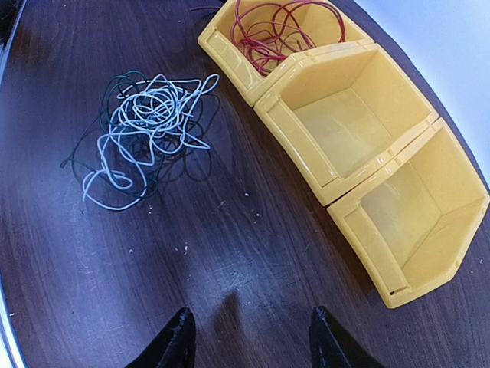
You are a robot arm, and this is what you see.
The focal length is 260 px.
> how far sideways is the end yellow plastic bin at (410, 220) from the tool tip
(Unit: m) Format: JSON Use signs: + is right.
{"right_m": 0.193}
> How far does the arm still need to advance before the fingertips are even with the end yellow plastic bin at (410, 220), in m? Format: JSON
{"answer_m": 0.166}
